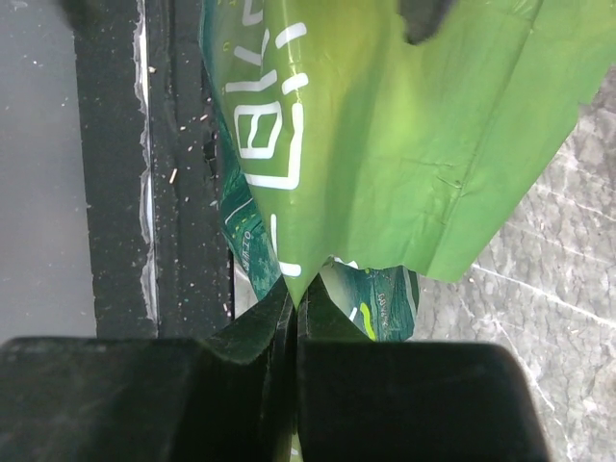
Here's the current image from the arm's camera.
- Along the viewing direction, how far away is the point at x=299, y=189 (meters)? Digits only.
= 0.099
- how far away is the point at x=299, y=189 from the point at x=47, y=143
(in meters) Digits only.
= 0.292
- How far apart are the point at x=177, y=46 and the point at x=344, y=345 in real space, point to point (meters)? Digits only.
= 0.311
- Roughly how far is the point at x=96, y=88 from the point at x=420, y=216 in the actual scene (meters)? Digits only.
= 0.275
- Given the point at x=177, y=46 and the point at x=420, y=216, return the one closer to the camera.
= point at x=420, y=216
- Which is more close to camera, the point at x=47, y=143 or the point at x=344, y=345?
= point at x=344, y=345
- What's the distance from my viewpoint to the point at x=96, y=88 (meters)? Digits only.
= 0.289
